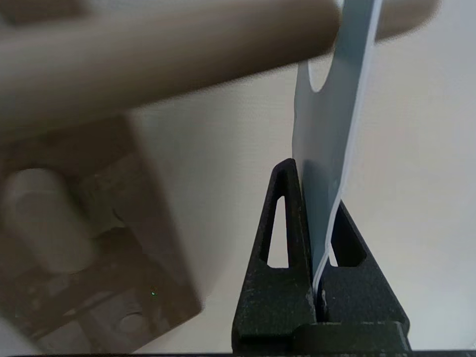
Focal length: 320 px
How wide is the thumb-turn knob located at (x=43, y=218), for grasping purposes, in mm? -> 23 millimeters
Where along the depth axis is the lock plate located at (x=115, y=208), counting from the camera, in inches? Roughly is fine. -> 5 inches
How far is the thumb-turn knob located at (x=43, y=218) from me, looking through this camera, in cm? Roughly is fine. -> 12 centimeters
